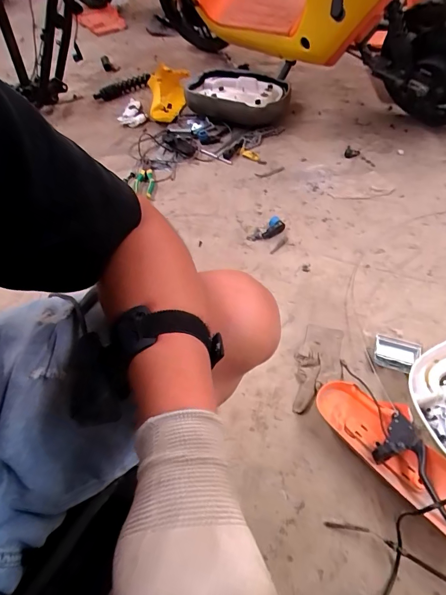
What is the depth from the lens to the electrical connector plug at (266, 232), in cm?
103.2
